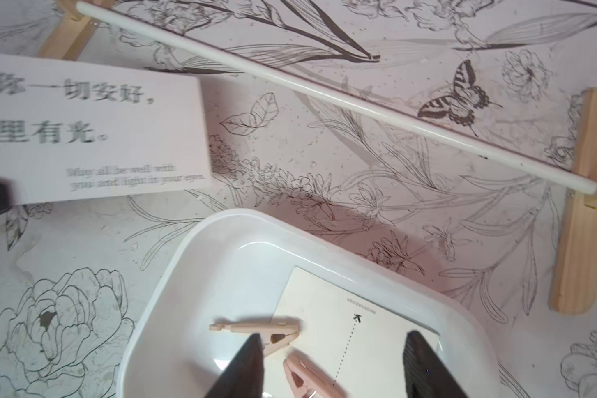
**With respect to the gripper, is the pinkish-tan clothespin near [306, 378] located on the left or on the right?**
Left

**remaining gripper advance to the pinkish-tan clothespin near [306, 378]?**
78 mm

